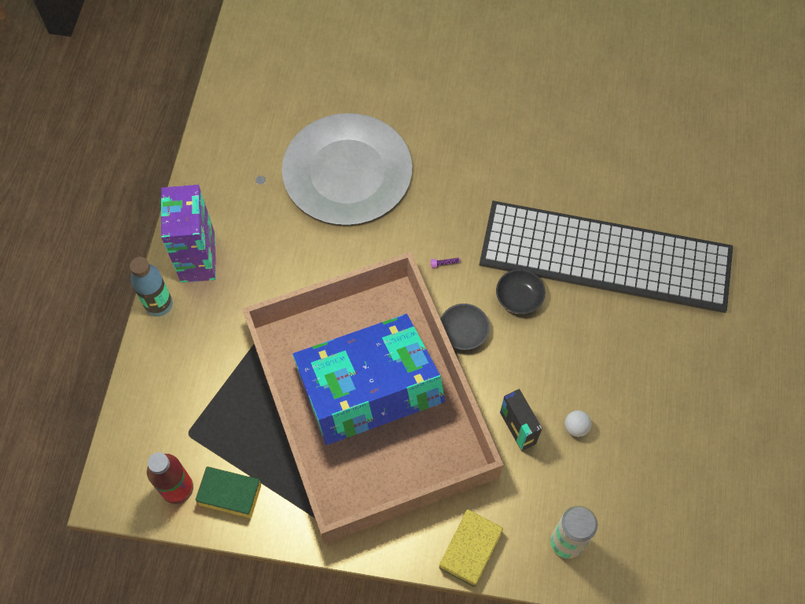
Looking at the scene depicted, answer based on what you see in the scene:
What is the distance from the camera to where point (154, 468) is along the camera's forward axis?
5.113 ft

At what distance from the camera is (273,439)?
5.677ft

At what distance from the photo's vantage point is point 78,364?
264.2 cm

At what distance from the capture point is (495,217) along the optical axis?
188.6 cm

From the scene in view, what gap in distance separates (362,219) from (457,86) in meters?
0.35

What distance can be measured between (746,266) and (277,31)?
3.283 ft

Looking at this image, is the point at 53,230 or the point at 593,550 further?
the point at 53,230

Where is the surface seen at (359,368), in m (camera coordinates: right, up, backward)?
(-0.068, -0.106, -1.683)

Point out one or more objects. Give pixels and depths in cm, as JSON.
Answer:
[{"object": "sponge", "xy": [471, 547], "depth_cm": 163.1}, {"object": "bolt", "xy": [443, 262], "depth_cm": 185.6}]

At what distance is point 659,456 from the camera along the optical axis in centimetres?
171.9

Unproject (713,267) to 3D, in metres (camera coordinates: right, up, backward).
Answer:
(0.545, 0.060, -1.844)

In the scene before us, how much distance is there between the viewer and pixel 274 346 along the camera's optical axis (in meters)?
1.80

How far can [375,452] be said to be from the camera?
1718mm

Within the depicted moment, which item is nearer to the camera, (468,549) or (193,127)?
(468,549)

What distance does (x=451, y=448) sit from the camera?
5.647 feet

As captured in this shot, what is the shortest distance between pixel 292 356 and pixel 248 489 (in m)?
0.25

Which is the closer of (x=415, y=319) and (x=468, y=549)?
(x=468, y=549)

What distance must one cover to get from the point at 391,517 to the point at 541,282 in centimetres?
48.1
